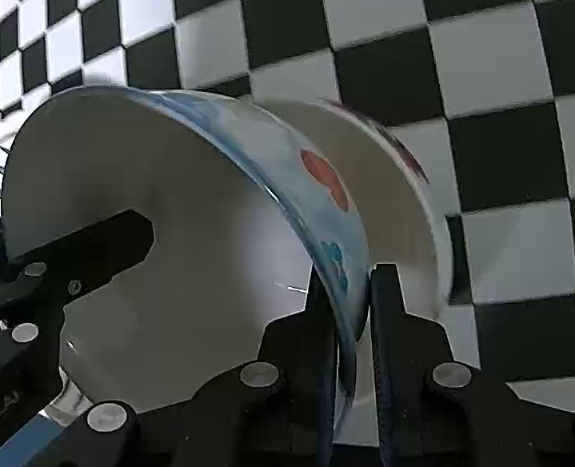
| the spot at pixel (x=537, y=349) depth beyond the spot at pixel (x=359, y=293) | 67 millimetres. |
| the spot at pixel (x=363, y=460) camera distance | 230 millimetres. |
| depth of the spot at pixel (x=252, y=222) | 174 millimetres. |
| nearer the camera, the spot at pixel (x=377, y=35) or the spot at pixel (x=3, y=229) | The spot at pixel (x=3, y=229). |
